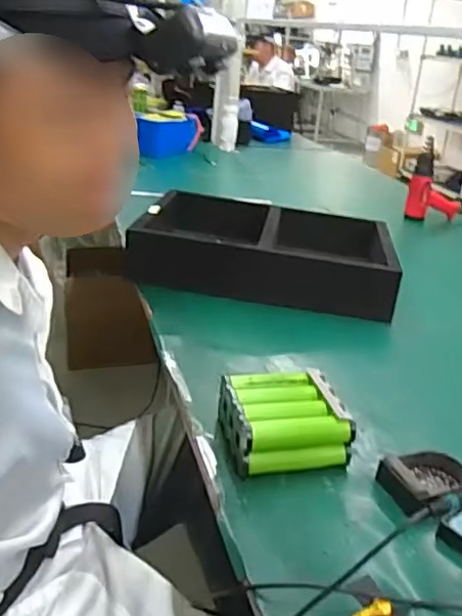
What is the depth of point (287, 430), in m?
0.73
